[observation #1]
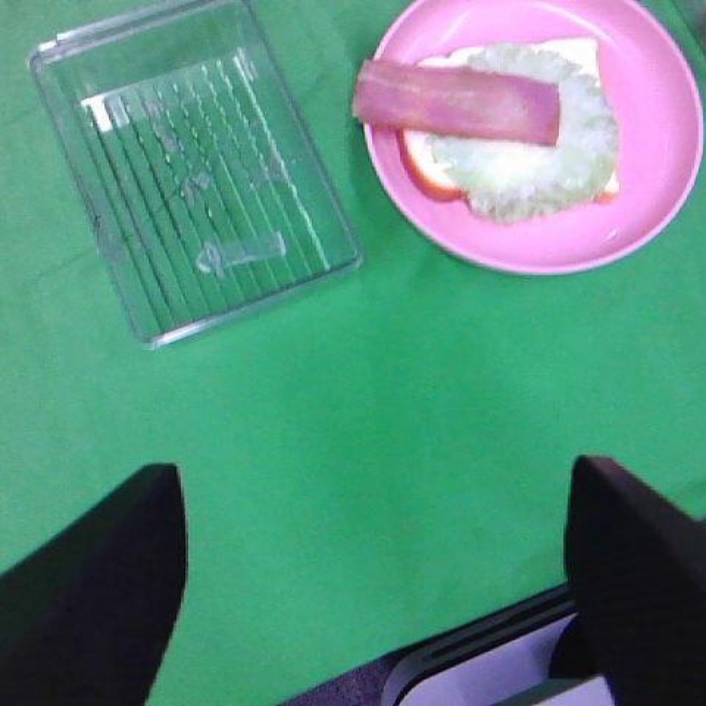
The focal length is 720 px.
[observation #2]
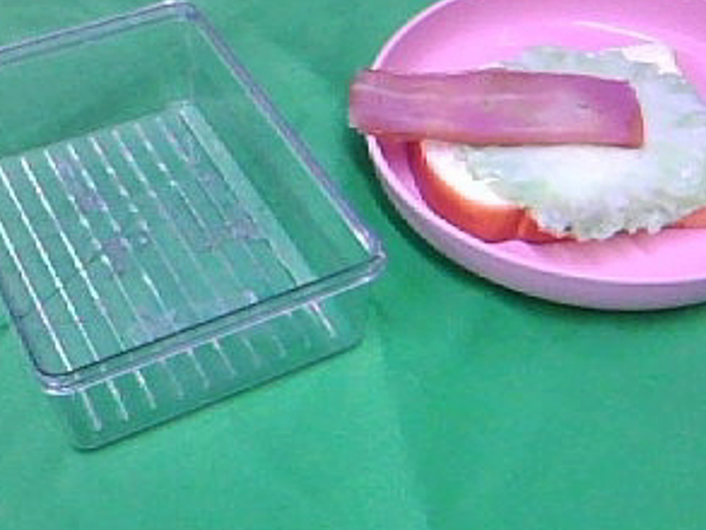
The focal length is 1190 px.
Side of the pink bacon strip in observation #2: right.
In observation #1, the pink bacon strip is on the right.
